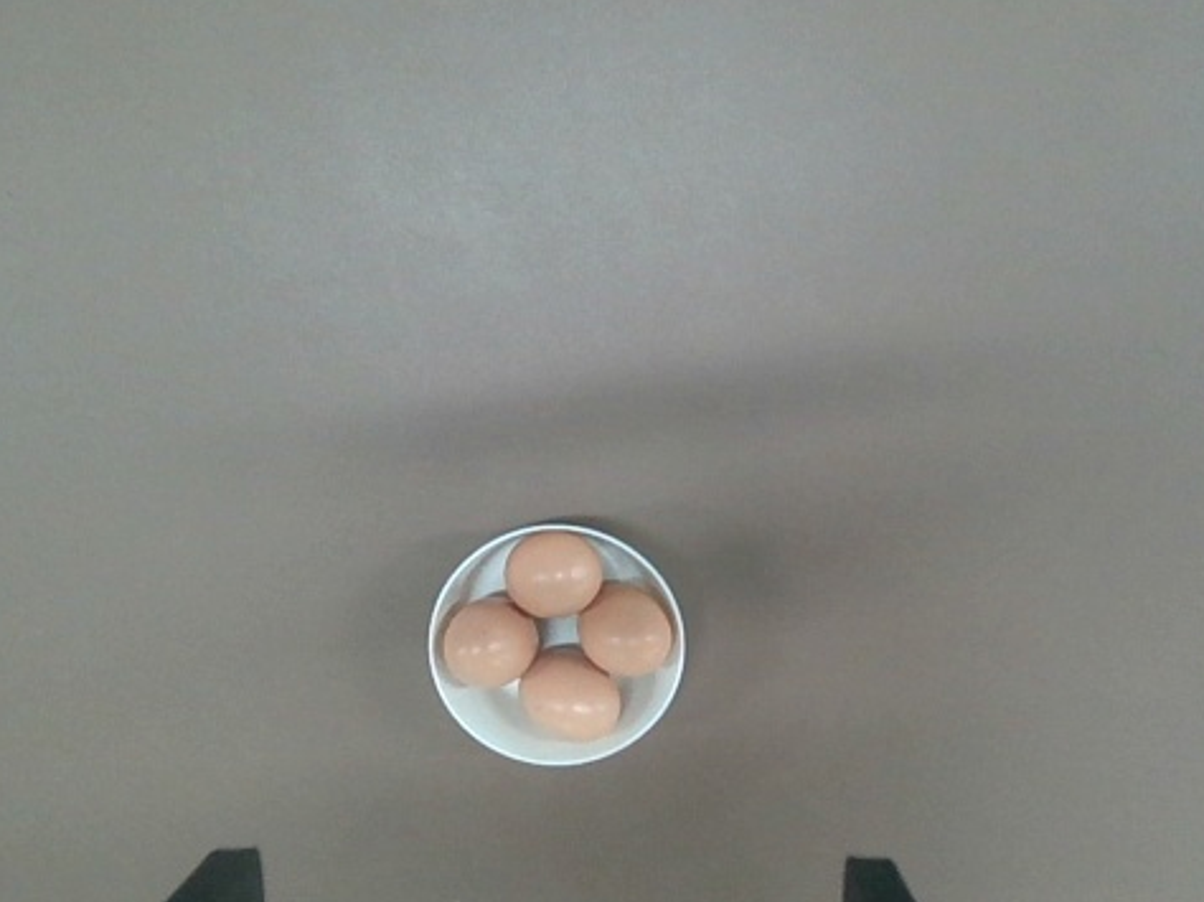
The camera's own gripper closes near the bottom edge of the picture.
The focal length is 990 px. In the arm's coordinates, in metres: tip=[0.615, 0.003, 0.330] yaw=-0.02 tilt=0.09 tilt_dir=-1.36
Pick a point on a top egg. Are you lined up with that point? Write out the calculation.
Top egg: at (552, 572)
Going straight down, the gripper lands at: (585, 504)
Error right in the image ≈ -0.016 m
Error up in the image ≈ -0.024 m
Image right, in the arm's axes = (cos(yaw), sin(yaw)) = (cos(-0.02), sin(-0.02)) = (1.000, -0.020)
Image up, in the arm's axes = (-sin(yaw), cos(yaw)) = (0.020, 1.000)
Move = error right × image right + error up × image up = -0.016 × (1.000, -0.020) + (-0.024) × (0.020, 1.000) = (-0.016, -0.024) m
Target = tip + move = (0.615, 0.003) + (-0.016, -0.024) = (0.599, -0.021) m
Distance to move = √((-0.016)² + (-0.024)²) = 0.029 m
Lined up (within 0.02 m)? 0.029 ≥ 0.02, so no
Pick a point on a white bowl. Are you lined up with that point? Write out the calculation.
White bowl: at (488, 712)
Going straight down, the gripper lands at: (585, 504)
Error right in the image ≈ -0.048 m
Error up in the image ≈ -0.096 m
Image right, in the arm's axes = (cos(yaw), sin(yaw)) = (cos(-0.02), sin(-0.02)) = (1.000, -0.020)
Image up, in the arm's axes = (-sin(yaw), cos(yaw)) = (0.020, 1.000)
Move = error right × image right + error up × image up = -0.048 × (1.000, -0.020) + (-0.096) × (0.020, 1.000) = (-0.050, -0.095) m
Target = tip + move = (0.615, 0.003) + (-0.050, -0.095) = (0.565, -0.092) m
Distance to move = √((-0.050)² + (-0.095)²) = 0.107 m
Lined up (within 0.02 m)? 0.107 ≥ 0.02, so no
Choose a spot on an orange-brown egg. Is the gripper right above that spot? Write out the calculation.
Orange-brown egg: at (567, 694)
Going straight down, the gripper lands at: (585, 504)
Error right in the image ≈ -0.009 m
Error up in the image ≈ -0.080 m
Image right, in the arm's axes = (cos(yaw), sin(yaw)) = (cos(-0.02), sin(-0.02)) = (1.000, -0.020)
Image up, in the arm's axes = (-sin(yaw), cos(yaw)) = (0.020, 1.000)
Move = error right × image right + error up × image up = -0.009 × (1.000, -0.020) + (-0.080) × (0.020, 1.000) = (-0.011, -0.080) m
Target = tip + move = (0.615, 0.003) + (-0.011, -0.080) = (0.604, -0.077) m
Distance to move = √((-0.011)² + (-0.080)²) = 0.081 m
Lined up (within 0.02 m)? 0.081 ≥ 0.02, so no
